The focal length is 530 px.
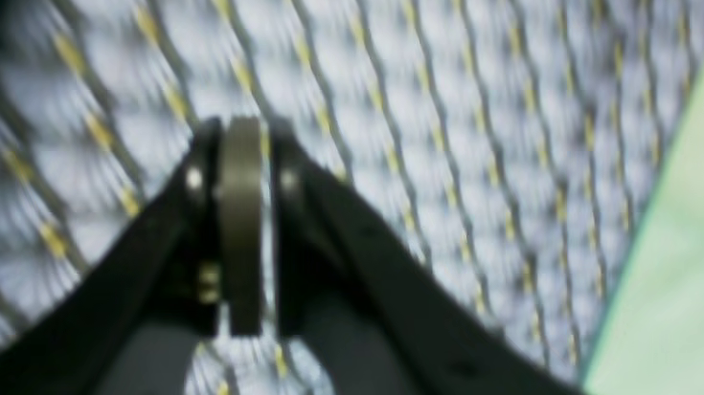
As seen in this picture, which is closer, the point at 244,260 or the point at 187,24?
the point at 244,260

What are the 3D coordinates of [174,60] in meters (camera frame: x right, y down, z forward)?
(-0.062, -0.048, 0.176)

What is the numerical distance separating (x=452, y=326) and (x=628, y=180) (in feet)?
0.971

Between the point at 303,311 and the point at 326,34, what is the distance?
0.143m

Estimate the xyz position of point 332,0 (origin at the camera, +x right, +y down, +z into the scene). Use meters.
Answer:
(-0.008, -0.078, 0.209)

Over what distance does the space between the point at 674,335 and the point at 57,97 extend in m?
0.390

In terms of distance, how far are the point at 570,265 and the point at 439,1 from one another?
0.527 feet

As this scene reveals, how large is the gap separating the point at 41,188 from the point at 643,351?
35.7 cm

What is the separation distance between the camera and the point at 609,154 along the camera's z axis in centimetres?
31.4

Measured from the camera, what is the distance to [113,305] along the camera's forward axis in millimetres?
62

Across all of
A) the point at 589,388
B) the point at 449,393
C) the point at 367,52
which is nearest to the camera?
the point at 449,393

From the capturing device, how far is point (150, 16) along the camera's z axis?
16.9 centimetres

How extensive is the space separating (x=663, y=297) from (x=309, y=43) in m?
0.285

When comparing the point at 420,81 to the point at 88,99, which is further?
the point at 420,81

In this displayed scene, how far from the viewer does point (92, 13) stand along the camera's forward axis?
15.8 cm

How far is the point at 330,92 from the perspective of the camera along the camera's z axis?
21.4cm

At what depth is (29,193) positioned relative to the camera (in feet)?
0.504

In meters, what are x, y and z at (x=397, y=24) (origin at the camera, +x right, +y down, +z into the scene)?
(0.018, -0.074, 0.228)

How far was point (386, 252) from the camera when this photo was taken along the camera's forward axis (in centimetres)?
7.8

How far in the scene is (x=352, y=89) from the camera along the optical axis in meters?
0.220

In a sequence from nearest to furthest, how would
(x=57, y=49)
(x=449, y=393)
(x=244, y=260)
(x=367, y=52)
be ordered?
(x=449, y=393)
(x=244, y=260)
(x=57, y=49)
(x=367, y=52)

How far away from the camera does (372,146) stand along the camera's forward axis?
22.9 cm

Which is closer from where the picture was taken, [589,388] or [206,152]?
[206,152]
